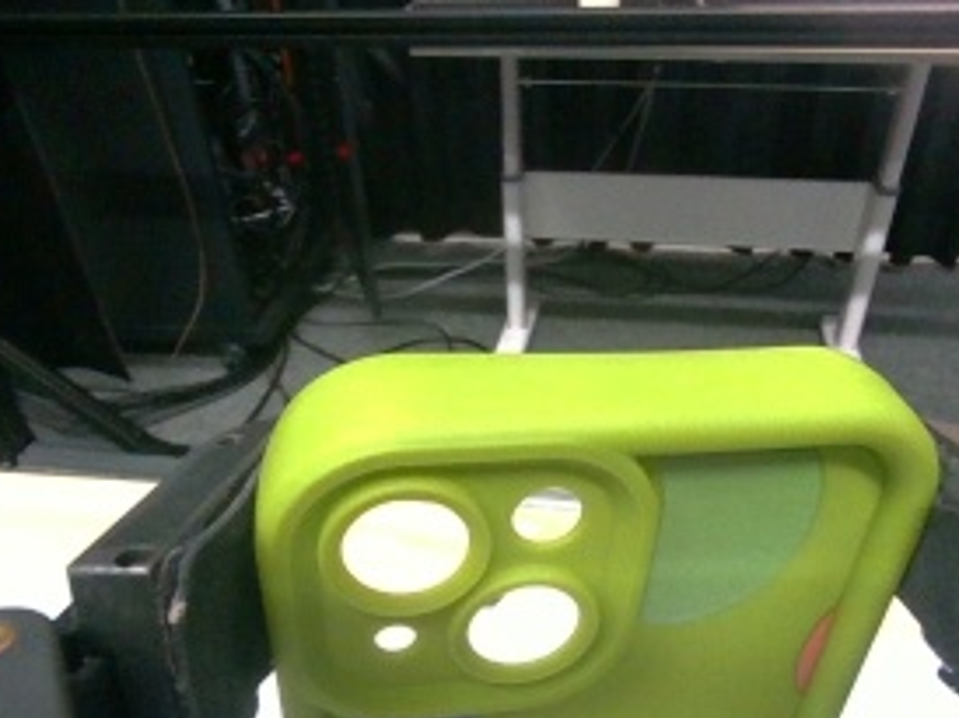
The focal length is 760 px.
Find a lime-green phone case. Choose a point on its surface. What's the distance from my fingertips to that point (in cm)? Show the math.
Where the fingertips would meet: at (580, 462), depth ≈ 11.2 cm
Lime-green phone case: at (586, 541), depth ≈ 7.7 cm
Ahead = object depth − fingertip depth = 7.7 − 11.2 = -3.5 cm
Right of the fingertips ≈ -0.2 cm
Down from the fingertips ≈ 0.6 cm
Distance = √(ahead² + right² + down²) = √((-3.5)² + (-0.2)² + 0.6²) = 3.6 cm
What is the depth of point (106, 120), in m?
1.31
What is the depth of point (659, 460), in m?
0.07
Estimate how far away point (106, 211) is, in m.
1.44
